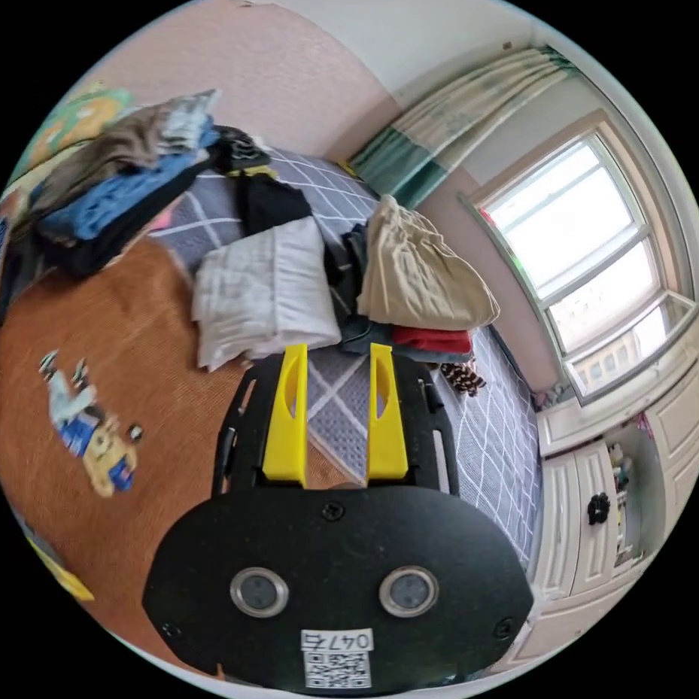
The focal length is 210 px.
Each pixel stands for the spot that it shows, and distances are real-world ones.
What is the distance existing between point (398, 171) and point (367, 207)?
1.951 feet

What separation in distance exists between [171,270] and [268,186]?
0.446 metres

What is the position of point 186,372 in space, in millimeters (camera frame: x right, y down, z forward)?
(-261, 37, 279)

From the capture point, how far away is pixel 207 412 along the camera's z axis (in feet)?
0.911

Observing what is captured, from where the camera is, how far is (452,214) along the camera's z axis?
59.91 inches

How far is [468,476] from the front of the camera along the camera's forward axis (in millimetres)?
651

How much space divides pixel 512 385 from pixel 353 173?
2.281m

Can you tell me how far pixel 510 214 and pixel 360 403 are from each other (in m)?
2.421

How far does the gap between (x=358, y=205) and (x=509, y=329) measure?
1.831 metres

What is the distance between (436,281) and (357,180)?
1.393 metres

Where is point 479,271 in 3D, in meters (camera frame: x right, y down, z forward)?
(1.196, -0.719, 1.660)

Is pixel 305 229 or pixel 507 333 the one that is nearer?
pixel 305 229

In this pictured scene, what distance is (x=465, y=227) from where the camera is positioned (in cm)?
153.5

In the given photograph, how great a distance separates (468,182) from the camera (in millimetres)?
1312

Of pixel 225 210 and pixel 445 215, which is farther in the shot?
pixel 445 215

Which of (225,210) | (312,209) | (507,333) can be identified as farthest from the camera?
(507,333)

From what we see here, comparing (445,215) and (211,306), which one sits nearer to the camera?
(211,306)

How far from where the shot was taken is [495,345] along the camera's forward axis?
162.6cm

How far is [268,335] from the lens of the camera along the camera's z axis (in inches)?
14.14

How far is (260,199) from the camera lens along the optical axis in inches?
20.13

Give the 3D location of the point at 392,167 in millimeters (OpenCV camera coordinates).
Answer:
(339, -1430, 1288)

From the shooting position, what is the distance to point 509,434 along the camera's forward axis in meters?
1.103

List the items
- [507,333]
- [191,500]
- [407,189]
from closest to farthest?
[191,500], [407,189], [507,333]
